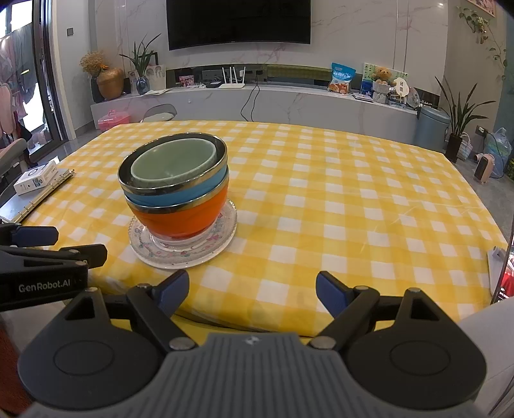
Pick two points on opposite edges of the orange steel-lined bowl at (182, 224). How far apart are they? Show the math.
Physical size ≈ 9.8 cm
Edge pixels: (141, 222), (225, 200)
Size in pixels = √((225 - 141)² + (222 - 200)²) = 87 px
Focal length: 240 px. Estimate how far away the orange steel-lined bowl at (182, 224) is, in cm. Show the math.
Depth = focal length × physical size / size in pixels = 240 × 9.8 / 87 = 27.0 cm
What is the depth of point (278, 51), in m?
1.551
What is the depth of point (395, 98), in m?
1.425
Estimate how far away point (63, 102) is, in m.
1.657
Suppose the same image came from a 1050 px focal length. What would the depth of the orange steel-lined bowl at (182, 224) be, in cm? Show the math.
Depth = focal length × physical size / size in pixels = 1050 × 9.8 / 87 = 118.3 cm
